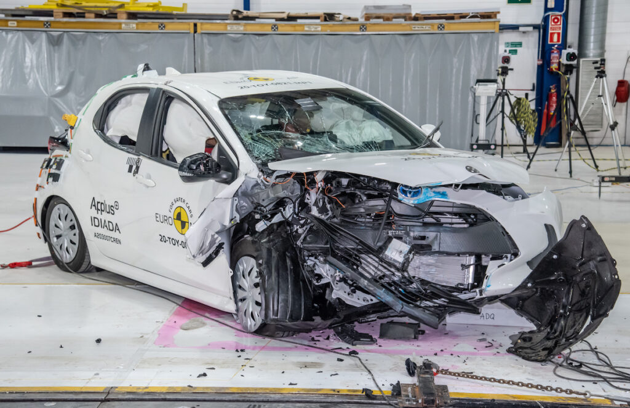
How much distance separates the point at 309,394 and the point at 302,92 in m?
2.28

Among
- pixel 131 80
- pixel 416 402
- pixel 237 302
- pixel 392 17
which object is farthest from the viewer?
pixel 392 17

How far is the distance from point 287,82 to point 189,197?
4.16 ft

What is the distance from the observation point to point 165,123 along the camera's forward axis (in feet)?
15.3

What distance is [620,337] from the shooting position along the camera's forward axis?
4164mm

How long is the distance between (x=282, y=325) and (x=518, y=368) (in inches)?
51.9

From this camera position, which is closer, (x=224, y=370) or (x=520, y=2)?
(x=224, y=370)

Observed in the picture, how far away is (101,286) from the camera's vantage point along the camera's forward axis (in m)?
5.25

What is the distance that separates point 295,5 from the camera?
51.9 ft

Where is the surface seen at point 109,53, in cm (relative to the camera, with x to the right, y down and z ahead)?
(-423, -312, 1395)

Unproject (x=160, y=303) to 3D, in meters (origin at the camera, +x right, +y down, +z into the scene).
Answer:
(-1.11, 0.72, 4.86)

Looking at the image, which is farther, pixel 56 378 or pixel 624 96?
pixel 624 96

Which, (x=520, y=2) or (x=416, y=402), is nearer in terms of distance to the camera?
(x=416, y=402)

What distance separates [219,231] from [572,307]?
6.52 feet

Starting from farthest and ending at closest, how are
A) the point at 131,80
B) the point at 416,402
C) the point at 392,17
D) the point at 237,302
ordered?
the point at 392,17 > the point at 131,80 > the point at 237,302 > the point at 416,402

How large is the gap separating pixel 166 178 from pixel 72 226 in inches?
53.5

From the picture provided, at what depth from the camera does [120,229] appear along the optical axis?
15.7 ft

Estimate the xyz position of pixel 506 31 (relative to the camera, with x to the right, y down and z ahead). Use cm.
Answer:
(443, -400, 1568)

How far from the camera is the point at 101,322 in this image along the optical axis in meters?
4.50

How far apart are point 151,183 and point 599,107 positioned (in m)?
13.0

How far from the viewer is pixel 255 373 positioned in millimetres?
3627

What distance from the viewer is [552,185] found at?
32.7 ft

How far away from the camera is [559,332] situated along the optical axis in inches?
138
